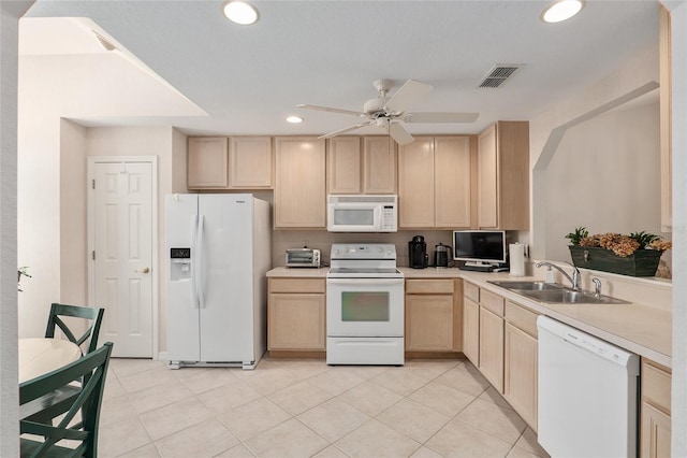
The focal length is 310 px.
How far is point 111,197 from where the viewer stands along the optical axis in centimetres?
322

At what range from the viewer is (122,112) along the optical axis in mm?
2945

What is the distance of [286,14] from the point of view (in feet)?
4.87

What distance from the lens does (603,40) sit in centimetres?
170

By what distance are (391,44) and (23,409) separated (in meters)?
2.24

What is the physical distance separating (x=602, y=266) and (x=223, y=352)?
3229 millimetres

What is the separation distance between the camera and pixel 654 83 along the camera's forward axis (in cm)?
182

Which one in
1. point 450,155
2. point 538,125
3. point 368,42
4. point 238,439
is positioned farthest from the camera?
point 450,155

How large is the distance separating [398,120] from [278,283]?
1987 mm

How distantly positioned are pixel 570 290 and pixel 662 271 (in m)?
0.51

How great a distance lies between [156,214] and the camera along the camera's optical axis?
10.6ft

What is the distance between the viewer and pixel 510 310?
2.22 meters

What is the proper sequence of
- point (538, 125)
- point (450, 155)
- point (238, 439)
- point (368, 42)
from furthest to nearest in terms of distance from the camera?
point (450, 155)
point (538, 125)
point (238, 439)
point (368, 42)

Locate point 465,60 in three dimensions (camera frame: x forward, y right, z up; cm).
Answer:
(192, 76, 105)

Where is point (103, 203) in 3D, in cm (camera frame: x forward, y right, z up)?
(322, -251, 26)

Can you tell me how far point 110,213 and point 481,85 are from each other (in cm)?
370

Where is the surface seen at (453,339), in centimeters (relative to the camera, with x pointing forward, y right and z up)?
(312, 112, -112)

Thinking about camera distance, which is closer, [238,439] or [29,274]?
[238,439]

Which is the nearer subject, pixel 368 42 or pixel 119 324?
pixel 368 42

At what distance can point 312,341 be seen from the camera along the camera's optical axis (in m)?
3.17

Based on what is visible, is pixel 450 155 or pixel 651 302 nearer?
pixel 651 302

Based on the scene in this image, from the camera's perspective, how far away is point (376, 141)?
3.51m

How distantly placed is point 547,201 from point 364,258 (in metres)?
2.13
